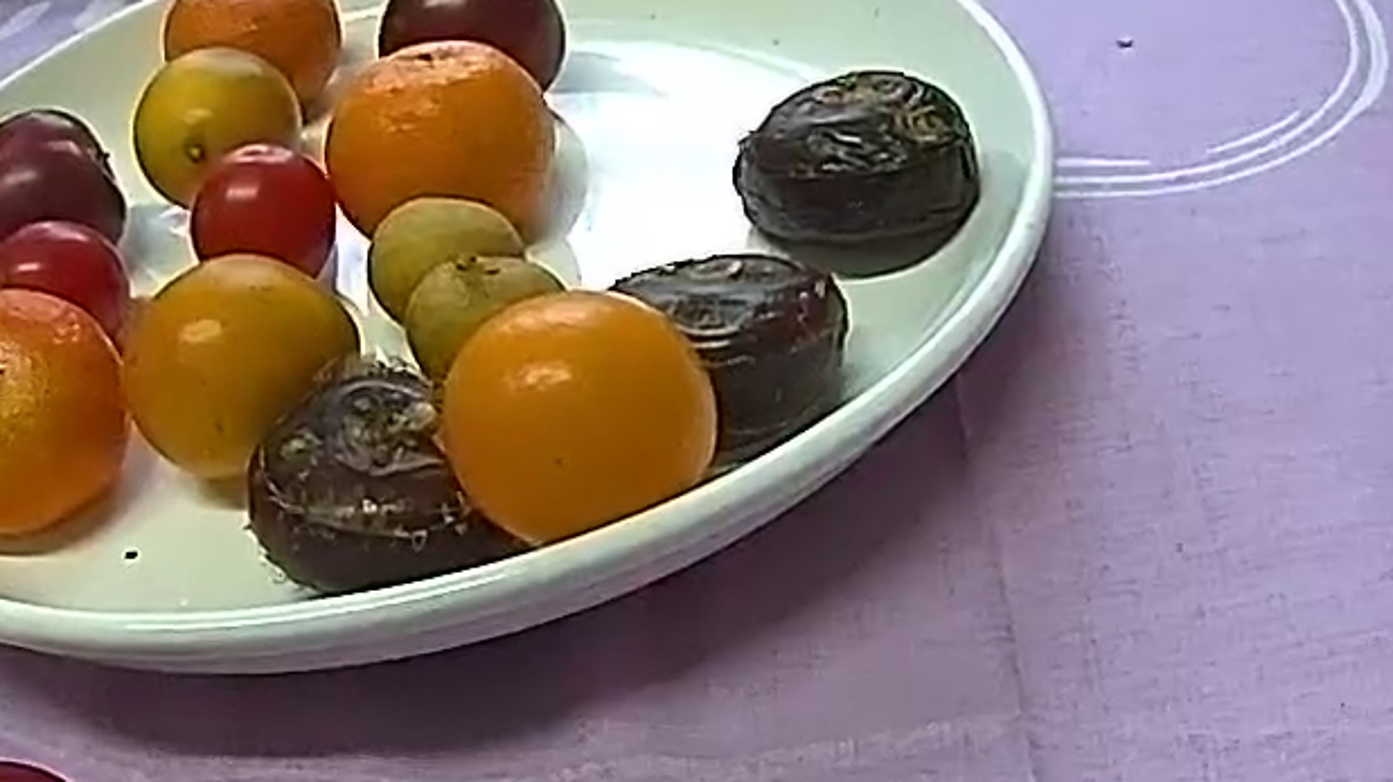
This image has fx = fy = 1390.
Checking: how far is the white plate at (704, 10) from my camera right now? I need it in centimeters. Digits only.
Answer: 31.7
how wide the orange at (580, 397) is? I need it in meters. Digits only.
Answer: 0.035
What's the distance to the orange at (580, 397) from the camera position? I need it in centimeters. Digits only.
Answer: 17.5
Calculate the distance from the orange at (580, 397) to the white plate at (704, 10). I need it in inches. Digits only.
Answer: 7.1
